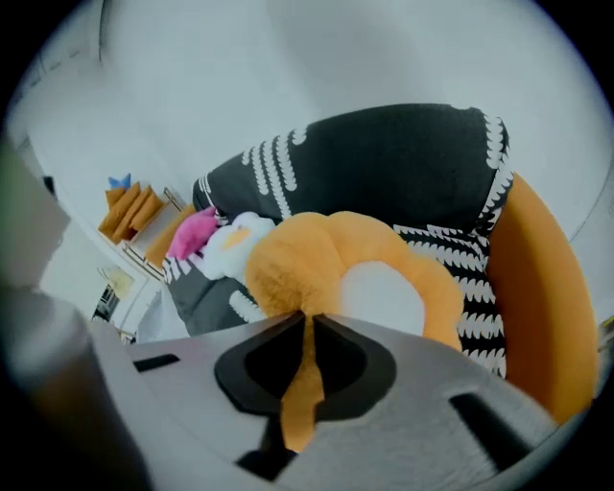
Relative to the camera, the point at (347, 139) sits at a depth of 30.3 centimetres.
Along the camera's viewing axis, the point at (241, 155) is 52.5 centimetres out.
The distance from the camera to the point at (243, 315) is 32.4 centimetres.
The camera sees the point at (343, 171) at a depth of 34.9 centimetres.
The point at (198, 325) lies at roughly 34.9 centimetres from the camera.
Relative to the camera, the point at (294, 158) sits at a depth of 40.1 centimetres.
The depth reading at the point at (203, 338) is 5.4 centimetres.
